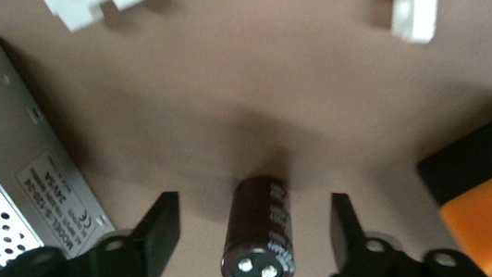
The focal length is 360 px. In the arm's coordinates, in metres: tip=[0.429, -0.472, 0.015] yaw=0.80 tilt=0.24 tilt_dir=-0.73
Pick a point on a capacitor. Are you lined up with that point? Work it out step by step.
Capacitor: at (259, 235)
Going straight down, the gripper lands at: (254, 221)
Gap right in the image ≈ 0.004 m
Gap up in the image ≈ 0.009 m, after correcting for the viewing angle (in raw pixels, the point is below the landing spot)
Image right, in the arm's axes = (cos(yaw), sin(yaw)) = (cos(0.80), sin(0.80)) = (0.697, 0.717)
Image up, in the arm's axes = (-sin(yaw), cos(yaw)) = (-0.717, 0.697)
Move = gap right · image right + gap up · image up = 0.004 · (0.697, 0.717) + 0.009 · (-0.717, 0.697) = (-0.004, 0.009) m
Goal = tip + move = (0.429, -0.472) + (-0.004, 0.009) = (0.425, -0.463) m
Length of the move = √((-0.004)² + 0.009²) = 0.010 m
Lined up (within 0.02 m)? 0.010 < 0.02, so yes
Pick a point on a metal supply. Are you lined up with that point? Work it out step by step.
Metal supply: at (24, 202)
Going straight down, the gripper lands at: (254, 221)
Gap right in the image ≈ -0.089 m
Gap up in the image ≈ 0.024 m
Image right, in the arm's axes = (cos(yaw), sin(yaw)) = (cos(0.80), sin(0.80)) = (0.697, 0.717)
Image up, in the arm's axes = (-sin(yaw), cos(yaw)) = (-0.717, 0.697)
Move = gap right · image right + gap up · image up = -0.089 · (0.697, 0.717) + 0.024 · (-0.717, 0.697) = (-0.079, -0.047) m
Goal = tip + move = (0.429, -0.472) + (-0.079, -0.047) = (0.350, -0.519) m
Length of the move = √((-0.079)² + (-0.047)²) = 0.092 m
Lined up (within 0.02 m)? 0.092 ≥ 0.02, so no
